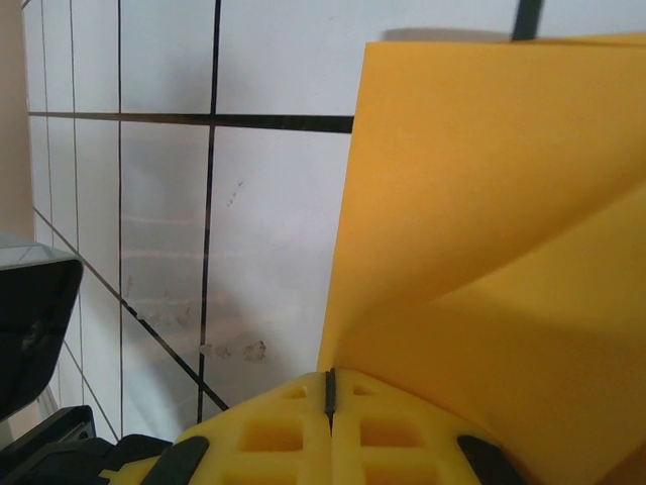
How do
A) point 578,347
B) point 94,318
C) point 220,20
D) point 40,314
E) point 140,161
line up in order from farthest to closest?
point 94,318
point 140,161
point 220,20
point 40,314
point 578,347

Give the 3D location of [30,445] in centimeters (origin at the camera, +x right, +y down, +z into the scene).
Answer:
(-9.5, 6.4, 12.8)

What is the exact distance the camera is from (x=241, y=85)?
12.0cm

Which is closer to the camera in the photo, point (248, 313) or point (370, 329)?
point (370, 329)

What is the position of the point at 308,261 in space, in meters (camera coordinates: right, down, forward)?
(-0.004, 0.004, 0.104)

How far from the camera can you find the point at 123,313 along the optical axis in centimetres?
22.5

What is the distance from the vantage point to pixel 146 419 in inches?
8.30

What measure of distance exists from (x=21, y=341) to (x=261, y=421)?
0.072 m

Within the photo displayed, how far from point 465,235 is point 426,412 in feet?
0.105

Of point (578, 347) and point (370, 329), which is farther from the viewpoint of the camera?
point (370, 329)

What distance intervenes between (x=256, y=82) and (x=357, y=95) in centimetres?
4.1

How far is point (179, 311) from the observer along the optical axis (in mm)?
168

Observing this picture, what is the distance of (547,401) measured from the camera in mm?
60

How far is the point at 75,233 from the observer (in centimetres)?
30.1

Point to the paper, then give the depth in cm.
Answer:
(485,232), 6.5 cm

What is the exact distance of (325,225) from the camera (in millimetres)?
98

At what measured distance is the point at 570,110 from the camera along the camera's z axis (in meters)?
0.055
